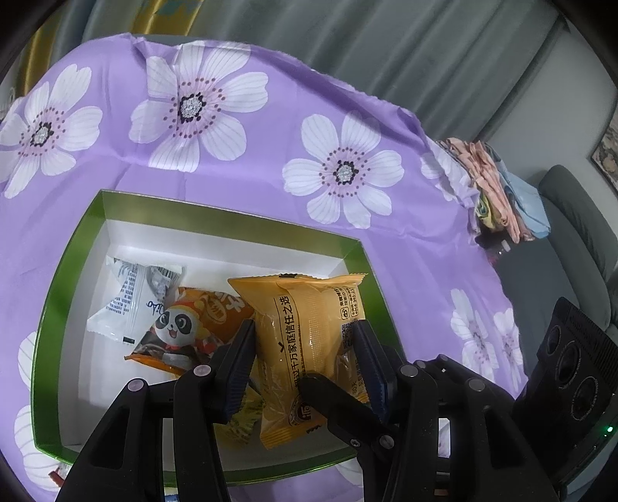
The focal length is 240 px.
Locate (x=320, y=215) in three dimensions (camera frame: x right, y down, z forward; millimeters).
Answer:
(22, -78, 377)

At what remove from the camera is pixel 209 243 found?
213 millimetres

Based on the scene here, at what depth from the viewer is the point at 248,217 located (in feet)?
0.66

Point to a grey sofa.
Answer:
(579, 232)

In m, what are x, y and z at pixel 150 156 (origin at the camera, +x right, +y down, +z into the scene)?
(-0.252, -0.173, 0.293)

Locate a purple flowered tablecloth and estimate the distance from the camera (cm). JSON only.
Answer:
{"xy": [270, 162], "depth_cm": 37.3}

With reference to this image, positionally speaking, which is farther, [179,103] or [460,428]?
[179,103]

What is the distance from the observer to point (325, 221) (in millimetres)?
373

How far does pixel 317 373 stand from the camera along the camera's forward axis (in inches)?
3.92

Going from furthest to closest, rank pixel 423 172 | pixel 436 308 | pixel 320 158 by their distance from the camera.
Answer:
pixel 423 172, pixel 320 158, pixel 436 308

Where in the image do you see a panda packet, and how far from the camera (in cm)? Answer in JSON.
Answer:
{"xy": [193, 328], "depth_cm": 13.2}

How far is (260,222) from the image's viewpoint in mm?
209

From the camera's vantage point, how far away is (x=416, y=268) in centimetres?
40.4

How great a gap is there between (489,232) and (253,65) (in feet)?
2.66

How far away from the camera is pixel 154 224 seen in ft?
0.59

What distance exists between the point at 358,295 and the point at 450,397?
75 millimetres

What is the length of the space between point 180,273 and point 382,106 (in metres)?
0.40

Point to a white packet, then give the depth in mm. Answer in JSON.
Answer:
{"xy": [131, 294], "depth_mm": 134}

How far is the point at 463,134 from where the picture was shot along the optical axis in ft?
3.04

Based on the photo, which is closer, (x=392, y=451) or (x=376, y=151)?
(x=392, y=451)

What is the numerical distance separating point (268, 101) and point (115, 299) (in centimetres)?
34.5
